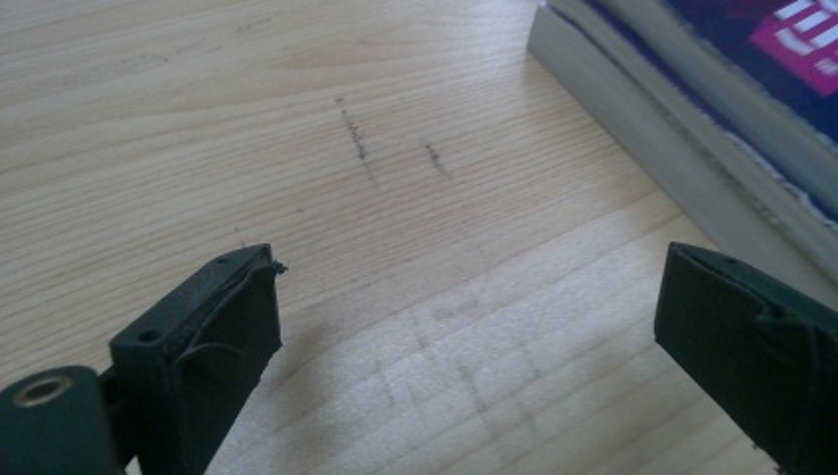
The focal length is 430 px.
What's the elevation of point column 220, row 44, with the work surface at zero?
0.0 cm
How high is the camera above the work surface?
11.1 cm
